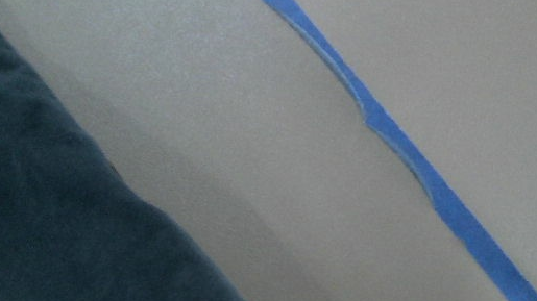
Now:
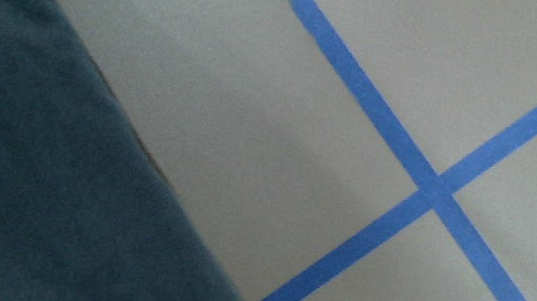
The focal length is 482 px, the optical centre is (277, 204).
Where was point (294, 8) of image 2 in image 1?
[432, 204]
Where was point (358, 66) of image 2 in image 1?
[515, 270]
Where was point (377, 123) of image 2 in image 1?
out of view
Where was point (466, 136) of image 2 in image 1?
out of view
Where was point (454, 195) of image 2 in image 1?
out of view
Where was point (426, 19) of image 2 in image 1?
out of view
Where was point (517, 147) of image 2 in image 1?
out of view
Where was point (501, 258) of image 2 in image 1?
out of view
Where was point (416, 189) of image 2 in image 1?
out of view
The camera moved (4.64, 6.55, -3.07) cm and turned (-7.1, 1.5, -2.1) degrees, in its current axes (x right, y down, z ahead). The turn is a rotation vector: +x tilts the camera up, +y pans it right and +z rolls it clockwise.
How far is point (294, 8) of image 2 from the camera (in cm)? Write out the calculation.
Match in image 1: (432, 204)
Lens distortion: small
Without the rotation = (432, 204) rotated by (7.1, -1.5, 2.1) degrees = (420, 150)
Parallax in y = 150 − 8 = 142 px
Pixels from centre = 150 − 204 = -54 px
Depth = (focal length × move down − pixels from centre × move ahead) ÷ parallax = (482 × 6.55 − (-54) × (-3.07)) ÷ 142 = (3157.1 − 165.78) ÷ 142 = 2991.32 ÷ 142 = 21.1 cm
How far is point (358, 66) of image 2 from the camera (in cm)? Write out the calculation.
Match in image 1: (515, 270)
Lens distortion: small
Without the rotation = (515, 270) rotated by (7.1, -1.5, 2.1) degrees = (496, 218)
Parallax in y = 218 − 66 = 152 px
Pixels from centre = 218 − 204 = 14 px
Depth = (focal length × move down − pixels from centre × move ahead) ÷ parallax = (482 × 6.55 − 14 × (-3.07)) ÷ 152 = (3157.1 − (-42.98)) ÷ 152 = 3200.08 ÷ 152 = 21.1 cm
